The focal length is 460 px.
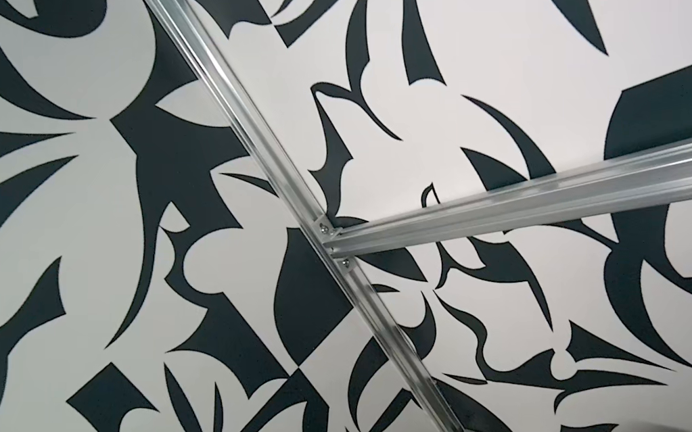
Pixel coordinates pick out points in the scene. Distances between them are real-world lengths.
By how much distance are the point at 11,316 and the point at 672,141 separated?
2.177 ft

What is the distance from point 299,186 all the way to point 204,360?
264mm

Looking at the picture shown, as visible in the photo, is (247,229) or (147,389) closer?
(147,389)

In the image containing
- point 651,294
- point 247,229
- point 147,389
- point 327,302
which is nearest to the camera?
point 651,294

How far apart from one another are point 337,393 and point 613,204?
1.758ft

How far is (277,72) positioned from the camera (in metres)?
0.610

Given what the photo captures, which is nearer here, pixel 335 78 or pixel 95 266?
pixel 335 78

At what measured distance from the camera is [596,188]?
336 mm

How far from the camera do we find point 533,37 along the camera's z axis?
34.6 cm

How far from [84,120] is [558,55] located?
54.3 centimetres

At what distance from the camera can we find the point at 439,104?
0.448 m

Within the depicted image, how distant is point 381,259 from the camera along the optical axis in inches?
27.05

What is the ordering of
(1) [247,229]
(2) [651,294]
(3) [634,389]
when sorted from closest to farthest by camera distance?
1. (2) [651,294]
2. (3) [634,389]
3. (1) [247,229]

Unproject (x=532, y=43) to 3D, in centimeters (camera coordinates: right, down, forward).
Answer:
(14.6, -12.5, 34.9)

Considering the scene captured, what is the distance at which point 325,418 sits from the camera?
28.01 inches

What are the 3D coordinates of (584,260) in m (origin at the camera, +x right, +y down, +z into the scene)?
(0.239, 0.041, 0.419)

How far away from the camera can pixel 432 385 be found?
2.588 feet

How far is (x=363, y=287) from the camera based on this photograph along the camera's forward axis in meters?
0.756

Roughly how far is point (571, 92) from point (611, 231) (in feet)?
0.420

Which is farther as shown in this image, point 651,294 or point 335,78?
point 335,78

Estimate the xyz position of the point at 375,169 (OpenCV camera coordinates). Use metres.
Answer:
(0.040, -0.052, 0.574)

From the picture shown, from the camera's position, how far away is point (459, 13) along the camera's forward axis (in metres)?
0.382

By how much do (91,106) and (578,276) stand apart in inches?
23.40
